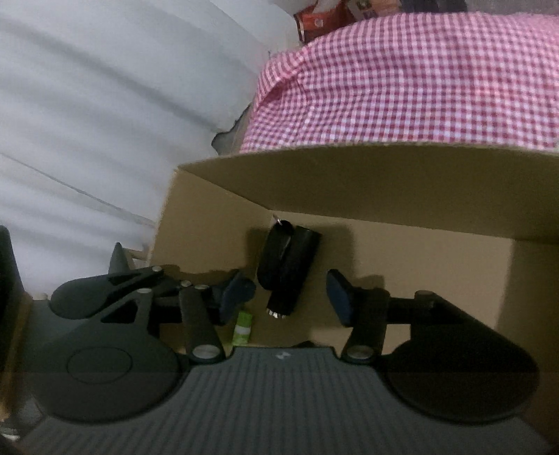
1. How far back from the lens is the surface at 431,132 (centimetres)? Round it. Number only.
19
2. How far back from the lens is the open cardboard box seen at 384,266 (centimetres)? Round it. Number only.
19
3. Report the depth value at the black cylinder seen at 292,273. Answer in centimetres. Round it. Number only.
21
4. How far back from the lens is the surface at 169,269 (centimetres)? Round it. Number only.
19
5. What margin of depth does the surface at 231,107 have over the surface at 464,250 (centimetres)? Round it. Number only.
96
